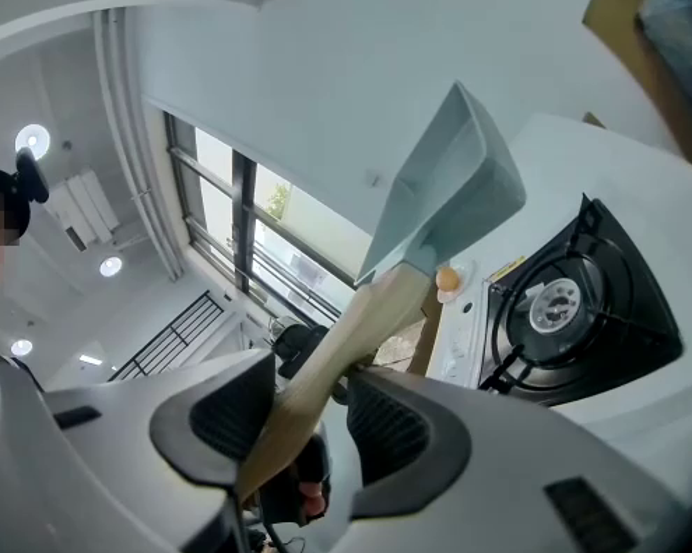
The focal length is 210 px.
From the lens, the spot at (186, 219) is about 3.72m away.
Taking depth into account, the spot at (186, 219) and the spot at (120, 306) are 3.32m apart.
The distance from the camera to the spot at (120, 306) is 3.77m.
Measured from the camera, the spot at (311, 55) is 0.81m away.
